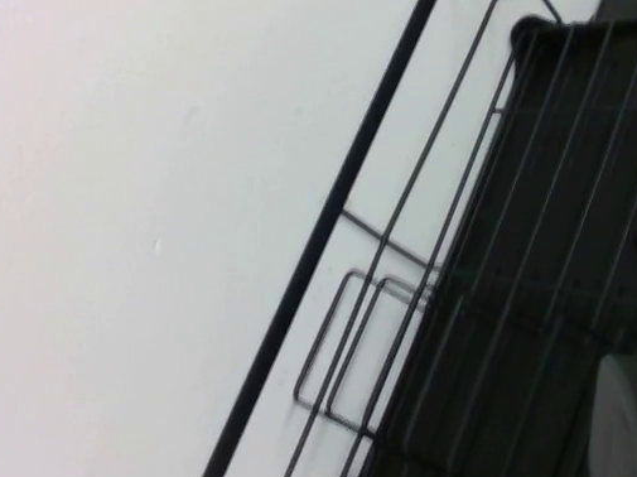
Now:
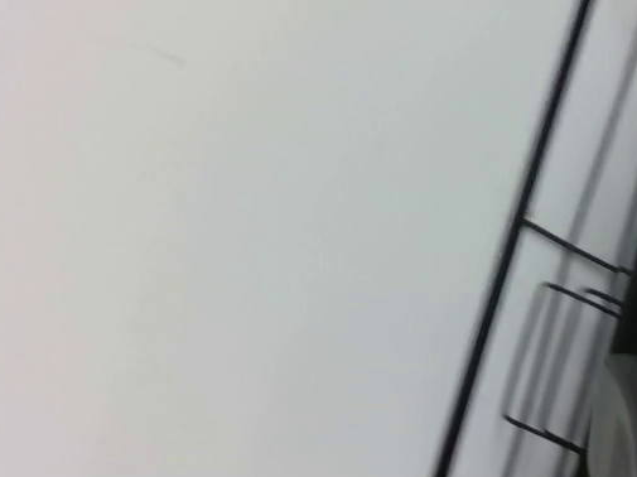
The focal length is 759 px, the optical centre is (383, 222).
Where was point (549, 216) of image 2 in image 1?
[367, 207]
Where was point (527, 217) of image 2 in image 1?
[346, 207]
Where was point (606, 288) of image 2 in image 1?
[413, 282]
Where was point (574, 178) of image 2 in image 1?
[395, 173]
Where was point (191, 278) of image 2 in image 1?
out of view
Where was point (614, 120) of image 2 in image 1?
[440, 123]
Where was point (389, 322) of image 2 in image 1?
[183, 292]
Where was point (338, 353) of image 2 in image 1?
[122, 319]
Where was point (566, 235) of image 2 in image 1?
[384, 229]
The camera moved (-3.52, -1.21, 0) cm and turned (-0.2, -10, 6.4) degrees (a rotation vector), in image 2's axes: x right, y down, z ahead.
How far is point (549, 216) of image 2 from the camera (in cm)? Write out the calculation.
Match in image 1: (367, 207)
Lens distortion: small
Without the rotation = (367, 207) rotated by (0.2, 10, -6.4) degrees = (498, 199)
Disparity in x = 498 - 549 = -51 px
Pixels from centre = 498 - 383 = 115 px
Depth = (focal length · move right - pixels from centre · move ahead) / disparity = (759 · (-3.52) - 115 · 0) / (-51) = (-2671.68 - 0) / (-51) = -2671.68 / (-51) = 52.4 cm
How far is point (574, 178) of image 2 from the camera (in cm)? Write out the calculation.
Match in image 1: (395, 173)
Lens distortion: small
Without the rotation = (395, 173) rotated by (0.2, 10, -6.4) degrees = (523, 161)
Disparity in x = 523 - 574 = -51 px
Pixels from centre = 523 - 383 = 140 px
Depth = (focal length · move right - pixels from centre · move ahead) / disparity = (759 · (-3.52) - 140 · 0) / (-51) = (-2671.68 - 0) / (-51) = -2671.68 / (-51) = 52.4 cm
